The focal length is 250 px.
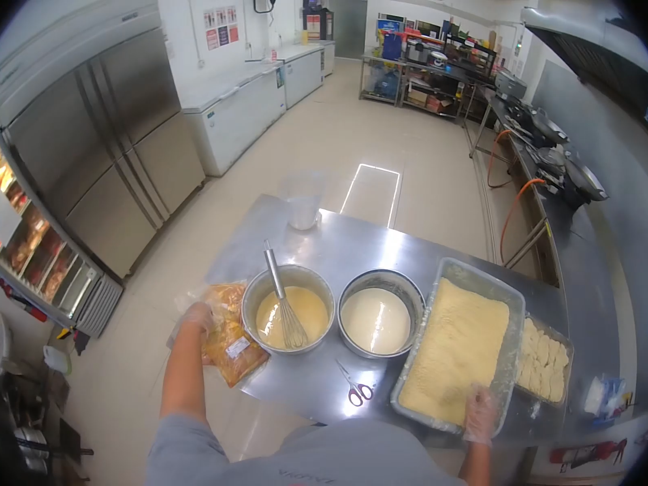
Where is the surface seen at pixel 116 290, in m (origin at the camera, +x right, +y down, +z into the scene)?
(-1.807, 0.411, 1.580)

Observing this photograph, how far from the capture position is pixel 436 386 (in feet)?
1.811

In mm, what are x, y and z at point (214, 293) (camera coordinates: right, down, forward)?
(-333, 153, 695)

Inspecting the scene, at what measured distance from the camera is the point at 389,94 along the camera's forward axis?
12.252 ft

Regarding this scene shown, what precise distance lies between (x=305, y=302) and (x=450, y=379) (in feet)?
1.606

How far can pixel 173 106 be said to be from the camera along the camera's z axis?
1.462 meters

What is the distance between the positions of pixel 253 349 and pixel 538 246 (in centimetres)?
283.0

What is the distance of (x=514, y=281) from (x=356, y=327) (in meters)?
0.703

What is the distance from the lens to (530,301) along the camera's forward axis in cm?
77.8

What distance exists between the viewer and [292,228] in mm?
947

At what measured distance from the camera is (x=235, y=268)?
2.656 feet

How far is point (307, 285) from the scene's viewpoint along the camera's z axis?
2.194 feet

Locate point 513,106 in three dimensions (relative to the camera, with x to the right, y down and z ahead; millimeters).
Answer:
(2512, -1819, 2196)

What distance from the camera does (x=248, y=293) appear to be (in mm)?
629

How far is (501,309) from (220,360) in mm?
874

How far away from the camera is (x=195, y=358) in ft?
1.300
